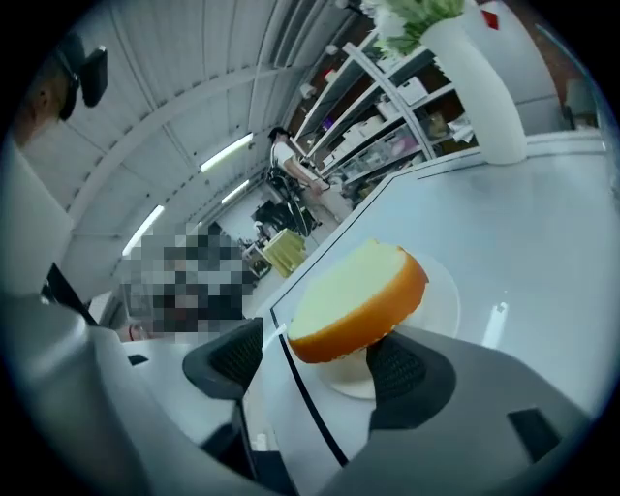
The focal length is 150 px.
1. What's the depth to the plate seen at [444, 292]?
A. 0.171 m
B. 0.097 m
B
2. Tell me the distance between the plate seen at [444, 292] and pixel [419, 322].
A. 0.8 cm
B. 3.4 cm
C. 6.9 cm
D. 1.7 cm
B
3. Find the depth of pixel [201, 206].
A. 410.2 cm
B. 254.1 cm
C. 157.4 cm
A
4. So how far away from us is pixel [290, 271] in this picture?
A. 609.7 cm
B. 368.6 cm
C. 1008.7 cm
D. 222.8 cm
D
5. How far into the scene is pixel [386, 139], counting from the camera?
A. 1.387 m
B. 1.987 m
A
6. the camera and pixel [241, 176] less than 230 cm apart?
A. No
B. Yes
A
